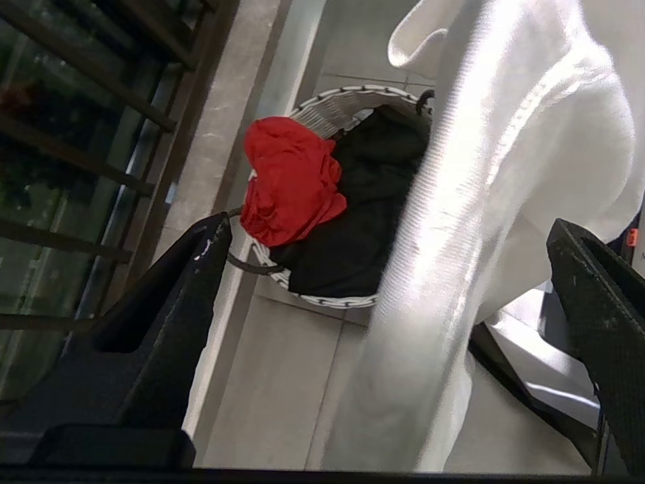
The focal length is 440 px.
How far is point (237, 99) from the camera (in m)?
0.813
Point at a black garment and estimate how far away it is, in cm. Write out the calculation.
Pixel: (334, 261)
Edge pixels: (315, 295), (383, 106)
Span in pixels = sqrt((383 - 315)**2 + (295 - 106)**2) = 201 px
Actual span ~ 31.2 cm
Distance = focal length * actual span / span in pixels = 440 * 31.2 / 201 = 68.3 cm
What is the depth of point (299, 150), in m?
0.653
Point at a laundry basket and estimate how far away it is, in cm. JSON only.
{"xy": [331, 113], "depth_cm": 72.1}
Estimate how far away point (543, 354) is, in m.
0.601
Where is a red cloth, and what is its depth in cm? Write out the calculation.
Pixel: (295, 200)
Edge pixels: (292, 242), (298, 123)
Span in pixels = sqrt((298 - 292)**2 + (242 - 123)**2) = 119 px
Actual span ~ 18.2 cm
Distance = focal length * actual span / span in pixels = 440 * 18.2 / 119 = 67.3 cm
